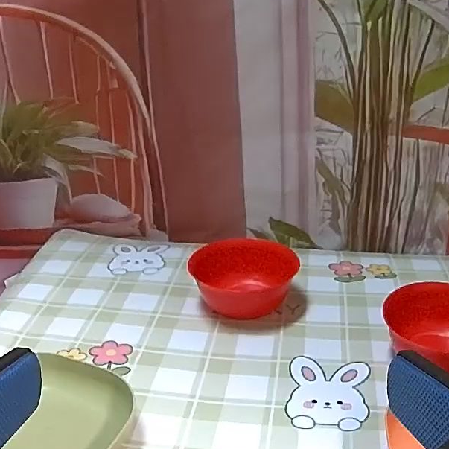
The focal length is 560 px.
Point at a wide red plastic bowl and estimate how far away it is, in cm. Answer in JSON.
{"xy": [240, 275], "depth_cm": 59.9}
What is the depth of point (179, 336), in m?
0.535
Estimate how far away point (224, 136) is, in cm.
66.7
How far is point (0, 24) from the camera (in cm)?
62.6
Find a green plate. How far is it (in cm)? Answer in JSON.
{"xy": [83, 416], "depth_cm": 43.6}
